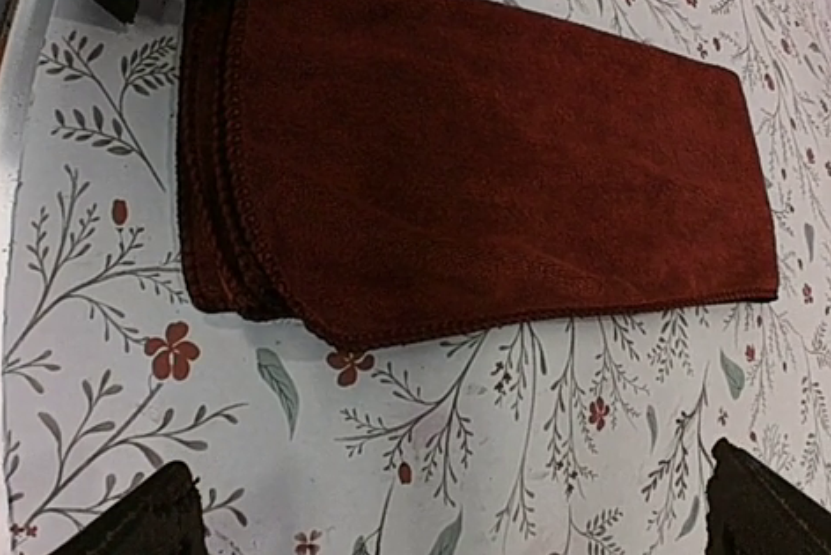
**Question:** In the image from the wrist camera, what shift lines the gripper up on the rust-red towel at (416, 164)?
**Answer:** Left: 12 mm; up: 1 mm.

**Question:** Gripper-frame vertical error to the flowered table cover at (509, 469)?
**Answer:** Down: 112 mm.

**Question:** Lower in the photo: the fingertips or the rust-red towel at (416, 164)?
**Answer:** The fingertips.

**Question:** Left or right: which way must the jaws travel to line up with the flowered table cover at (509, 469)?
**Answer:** Right.

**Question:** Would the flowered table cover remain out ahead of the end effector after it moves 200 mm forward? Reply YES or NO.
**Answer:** NO.

